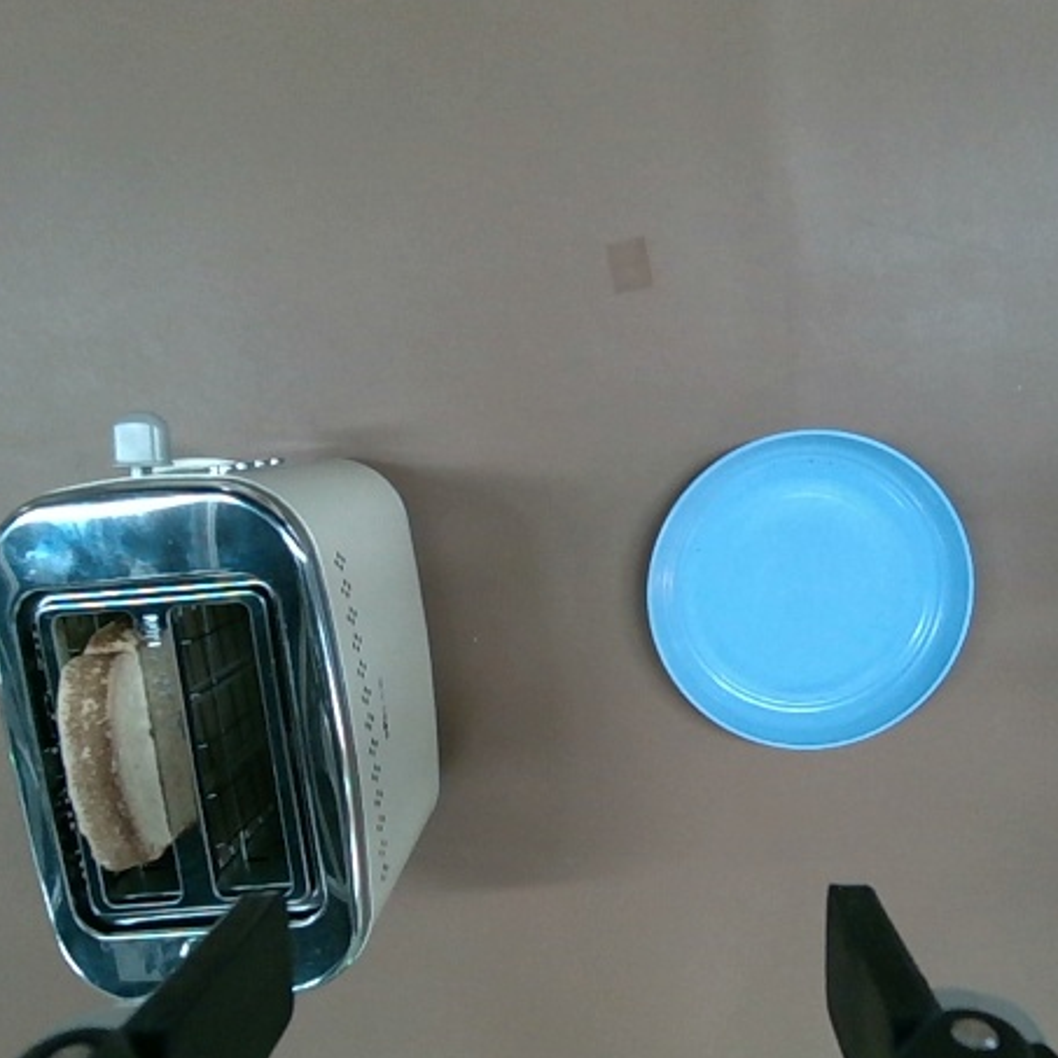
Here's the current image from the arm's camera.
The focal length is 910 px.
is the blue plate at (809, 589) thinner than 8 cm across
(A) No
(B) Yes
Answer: A
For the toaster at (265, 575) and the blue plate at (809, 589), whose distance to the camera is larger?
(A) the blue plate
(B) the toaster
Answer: A
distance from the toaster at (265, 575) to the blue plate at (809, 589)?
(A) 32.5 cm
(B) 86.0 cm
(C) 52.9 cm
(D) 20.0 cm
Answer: A
